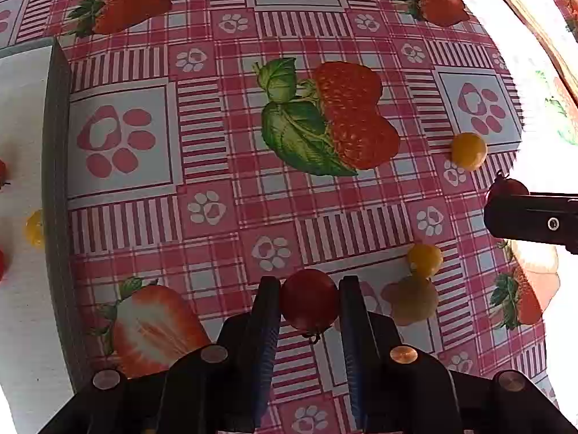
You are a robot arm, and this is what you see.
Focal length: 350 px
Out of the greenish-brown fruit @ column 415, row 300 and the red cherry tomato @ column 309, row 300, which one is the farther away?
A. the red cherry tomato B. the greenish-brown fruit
B.

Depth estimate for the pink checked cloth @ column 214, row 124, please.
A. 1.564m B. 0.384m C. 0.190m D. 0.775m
C.

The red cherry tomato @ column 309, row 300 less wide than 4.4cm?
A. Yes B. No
A.

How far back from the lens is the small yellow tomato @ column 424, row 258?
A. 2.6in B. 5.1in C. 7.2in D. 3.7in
C.

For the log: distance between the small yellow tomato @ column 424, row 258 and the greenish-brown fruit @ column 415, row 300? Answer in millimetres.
24mm

